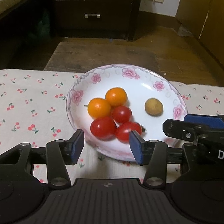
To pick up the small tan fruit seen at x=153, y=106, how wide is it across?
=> 31 mm.
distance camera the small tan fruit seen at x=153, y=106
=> 241 mm.
